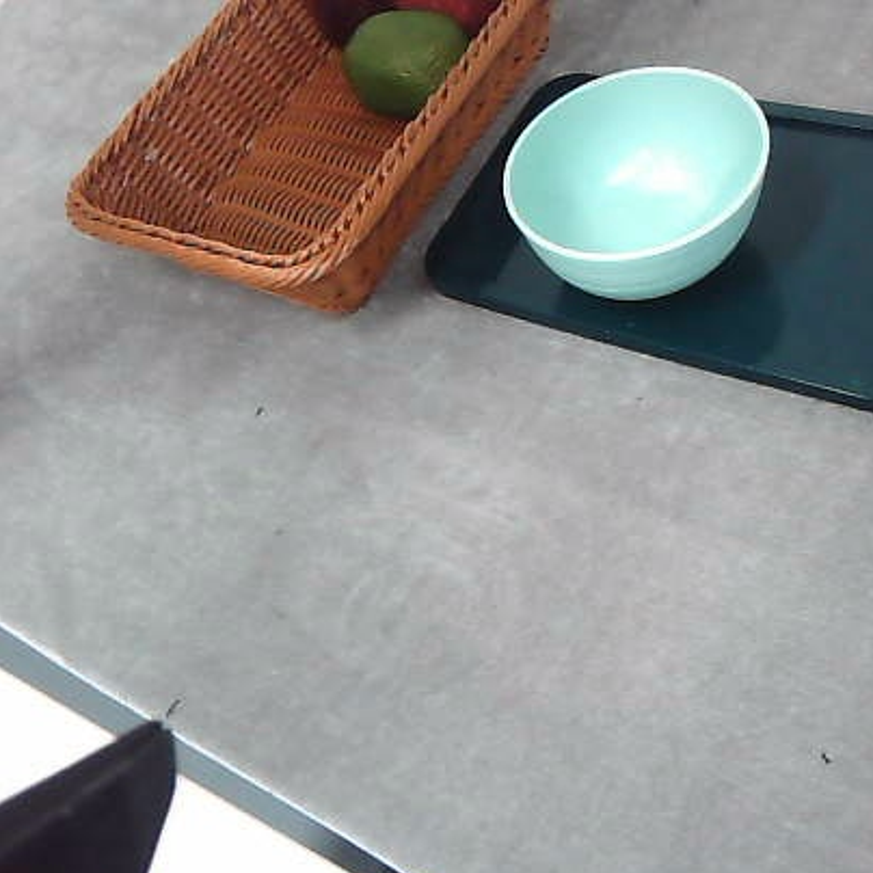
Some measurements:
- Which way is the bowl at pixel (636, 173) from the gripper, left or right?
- I'm going with right.
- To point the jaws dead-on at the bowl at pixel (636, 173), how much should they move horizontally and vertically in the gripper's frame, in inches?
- The gripper should go 2.1 in right and 2.2 in up.
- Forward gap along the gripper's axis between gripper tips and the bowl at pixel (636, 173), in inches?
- That'd be 16.3 in.
